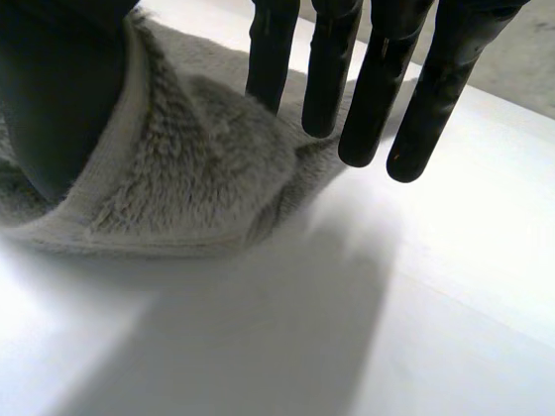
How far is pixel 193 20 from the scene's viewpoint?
1.780 feet

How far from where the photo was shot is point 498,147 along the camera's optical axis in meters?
0.46

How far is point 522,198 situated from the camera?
1.293 ft

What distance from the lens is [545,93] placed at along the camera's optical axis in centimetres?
60.0

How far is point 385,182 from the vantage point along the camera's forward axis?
352mm

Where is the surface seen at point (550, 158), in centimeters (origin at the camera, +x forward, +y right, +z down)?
(48.4, 33.6, -6.0)

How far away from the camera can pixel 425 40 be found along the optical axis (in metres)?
0.62

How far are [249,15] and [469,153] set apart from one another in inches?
15.72

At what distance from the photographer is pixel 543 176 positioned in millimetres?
441

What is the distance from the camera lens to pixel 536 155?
1.579 ft

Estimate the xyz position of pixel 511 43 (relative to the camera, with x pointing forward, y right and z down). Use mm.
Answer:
(584, 349, -246)

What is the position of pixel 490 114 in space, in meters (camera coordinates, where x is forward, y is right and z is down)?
(0.539, 0.292, -0.129)

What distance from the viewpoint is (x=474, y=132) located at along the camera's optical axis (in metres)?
0.48
